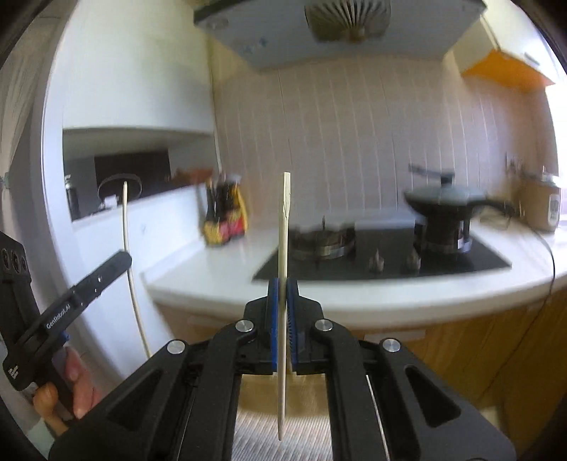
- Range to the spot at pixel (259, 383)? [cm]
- About 23.1 cm
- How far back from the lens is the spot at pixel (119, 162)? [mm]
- About 776 mm
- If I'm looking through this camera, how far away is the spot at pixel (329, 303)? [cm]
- About 41.5 cm
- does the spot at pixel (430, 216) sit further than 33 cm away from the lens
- Yep
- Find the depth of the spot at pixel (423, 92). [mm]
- About 658 mm
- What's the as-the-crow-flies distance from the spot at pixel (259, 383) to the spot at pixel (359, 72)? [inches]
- About 42.3 in
